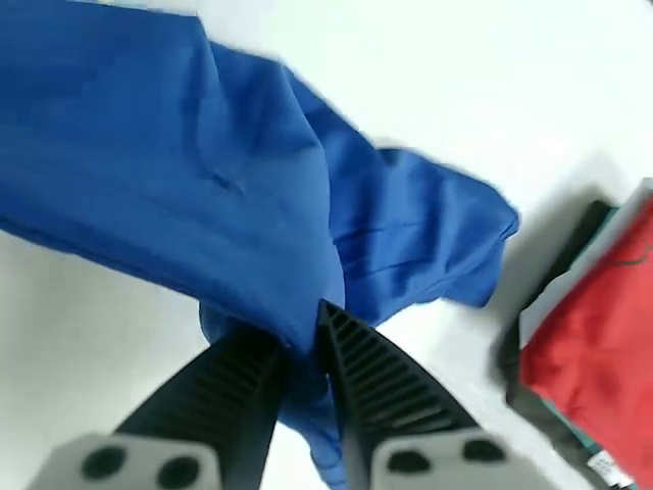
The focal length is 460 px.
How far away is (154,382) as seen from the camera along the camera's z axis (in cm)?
26.8

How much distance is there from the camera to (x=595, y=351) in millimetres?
237

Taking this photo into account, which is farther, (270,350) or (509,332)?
(509,332)

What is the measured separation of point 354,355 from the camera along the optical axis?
0.111m

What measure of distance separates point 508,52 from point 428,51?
0.056m

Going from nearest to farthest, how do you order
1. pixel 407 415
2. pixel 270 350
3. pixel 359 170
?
pixel 407 415, pixel 270 350, pixel 359 170

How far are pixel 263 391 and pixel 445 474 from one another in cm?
4.4

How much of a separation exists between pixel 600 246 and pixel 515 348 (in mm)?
78

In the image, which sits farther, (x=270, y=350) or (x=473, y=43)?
(x=473, y=43)

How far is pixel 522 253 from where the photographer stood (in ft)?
0.991

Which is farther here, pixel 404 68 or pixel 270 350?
pixel 404 68

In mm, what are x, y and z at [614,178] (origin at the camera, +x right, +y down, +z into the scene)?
(189, -46, 314)

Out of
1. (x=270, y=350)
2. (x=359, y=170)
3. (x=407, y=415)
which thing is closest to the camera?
(x=407, y=415)

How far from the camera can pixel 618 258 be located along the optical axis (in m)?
0.248

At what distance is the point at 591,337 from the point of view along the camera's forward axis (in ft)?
0.781

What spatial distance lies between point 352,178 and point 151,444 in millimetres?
208

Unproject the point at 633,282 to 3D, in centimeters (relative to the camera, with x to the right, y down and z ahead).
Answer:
(15.5, 1.9, 24.2)

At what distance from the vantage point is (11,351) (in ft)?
0.846

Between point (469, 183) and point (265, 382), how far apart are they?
223 mm

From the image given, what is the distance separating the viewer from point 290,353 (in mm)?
125

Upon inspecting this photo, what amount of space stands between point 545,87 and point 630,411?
20.6 centimetres

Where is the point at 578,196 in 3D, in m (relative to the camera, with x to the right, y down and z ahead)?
(0.161, -0.033, 0.310)

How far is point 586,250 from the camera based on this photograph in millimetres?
272
